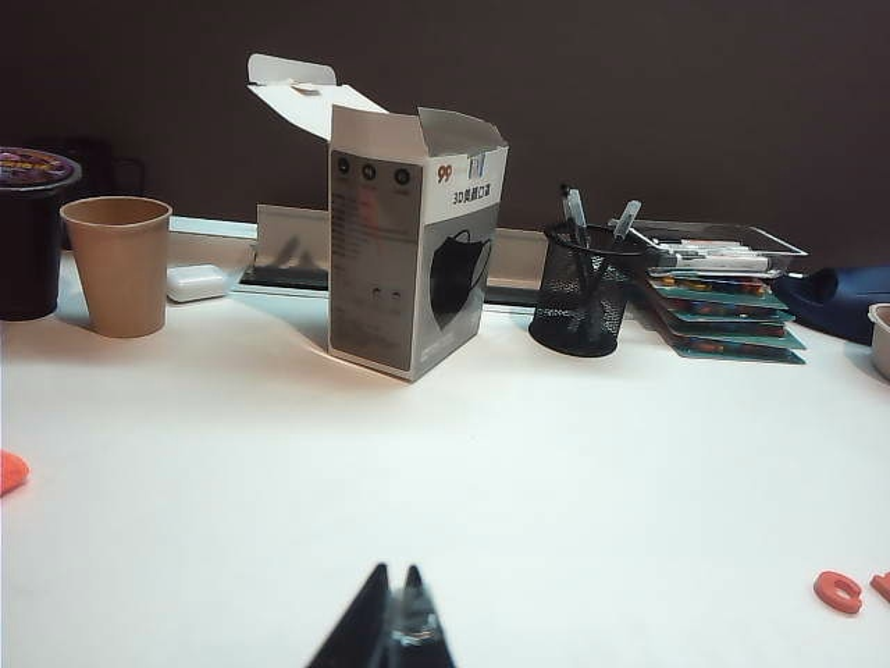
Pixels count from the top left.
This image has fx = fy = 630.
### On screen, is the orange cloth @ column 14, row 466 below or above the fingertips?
Above.

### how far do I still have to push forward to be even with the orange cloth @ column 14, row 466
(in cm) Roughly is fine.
19 cm.

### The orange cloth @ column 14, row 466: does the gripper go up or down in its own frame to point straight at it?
Down.

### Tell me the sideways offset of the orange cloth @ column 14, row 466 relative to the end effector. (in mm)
225 mm left.

